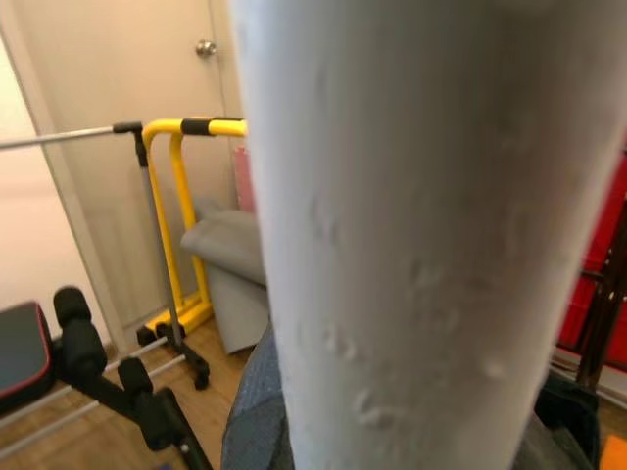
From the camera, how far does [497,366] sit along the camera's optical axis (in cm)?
6.7

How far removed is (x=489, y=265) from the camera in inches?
2.47

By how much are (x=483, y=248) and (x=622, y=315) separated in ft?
3.534

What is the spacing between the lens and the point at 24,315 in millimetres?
797

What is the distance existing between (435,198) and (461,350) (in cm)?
2.7

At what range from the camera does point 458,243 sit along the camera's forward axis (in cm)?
6.1

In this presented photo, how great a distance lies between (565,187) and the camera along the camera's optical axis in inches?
2.45

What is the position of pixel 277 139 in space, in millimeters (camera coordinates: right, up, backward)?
(-6, 15, -68)

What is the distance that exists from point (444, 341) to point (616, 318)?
3.364 feet

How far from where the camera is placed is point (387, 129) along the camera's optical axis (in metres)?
0.058

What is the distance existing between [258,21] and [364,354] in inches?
2.30

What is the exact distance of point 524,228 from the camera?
0.204ft

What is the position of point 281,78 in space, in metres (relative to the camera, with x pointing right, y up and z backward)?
(-0.005, 0.024, -0.064)

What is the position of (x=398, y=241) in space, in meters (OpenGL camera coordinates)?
(0.013, -0.002, -0.062)

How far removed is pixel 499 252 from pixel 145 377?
100.9 centimetres

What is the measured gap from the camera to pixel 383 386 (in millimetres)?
69

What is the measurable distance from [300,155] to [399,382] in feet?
0.139

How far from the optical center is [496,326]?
66 mm
